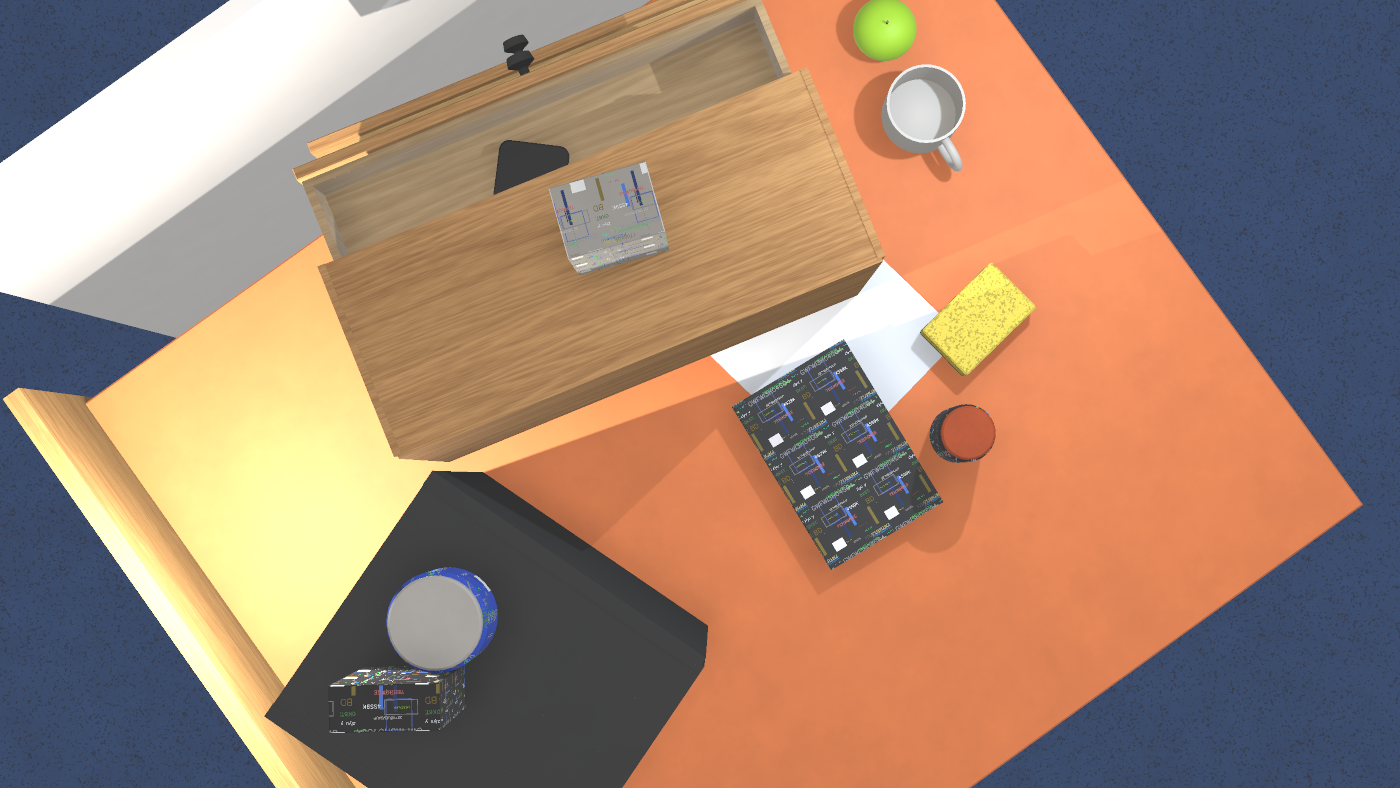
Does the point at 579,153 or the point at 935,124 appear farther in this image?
the point at 935,124

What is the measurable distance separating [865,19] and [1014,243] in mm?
301

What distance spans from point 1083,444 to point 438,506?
805 millimetres

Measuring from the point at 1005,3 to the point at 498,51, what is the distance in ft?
2.80

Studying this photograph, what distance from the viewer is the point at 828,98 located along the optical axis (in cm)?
251.5

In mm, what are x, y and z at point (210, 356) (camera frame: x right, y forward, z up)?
(-550, 2510, 42)

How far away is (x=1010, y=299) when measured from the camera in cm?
246.5

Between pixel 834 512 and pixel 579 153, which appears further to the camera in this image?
pixel 834 512

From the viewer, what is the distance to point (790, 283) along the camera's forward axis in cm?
211.1

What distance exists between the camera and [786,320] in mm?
2432

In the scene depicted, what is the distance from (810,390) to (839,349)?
5.6cm

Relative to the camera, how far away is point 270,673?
247.5cm

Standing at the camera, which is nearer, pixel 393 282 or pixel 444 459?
pixel 393 282

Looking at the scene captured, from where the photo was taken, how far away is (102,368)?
136.28 inches

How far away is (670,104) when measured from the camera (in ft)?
7.26

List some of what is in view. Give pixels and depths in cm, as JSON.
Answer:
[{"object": "jar", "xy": [441, 619], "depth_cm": 193.7}]

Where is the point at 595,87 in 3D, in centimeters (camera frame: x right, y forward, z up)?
(-10.4, 221.4, 30.4)

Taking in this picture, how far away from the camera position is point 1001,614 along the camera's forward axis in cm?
249.1
